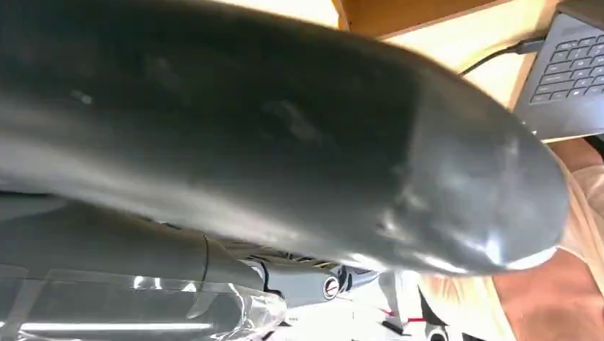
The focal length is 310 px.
Input: Which sits closer to the camera, the spot at pixel (555, 112) or the spot at pixel (574, 226), in this frame?
Output: spot at pixel (555, 112)
Input: Which sits closer to the camera, the spot at pixel (581, 223) or the spot at pixel (588, 128), in this frame?
Output: spot at pixel (588, 128)
Input: How far does the spot at pixel (555, 112) sit from the spot at pixel (581, 223)? Give it in mm. Roughly is fine.
Output: 280
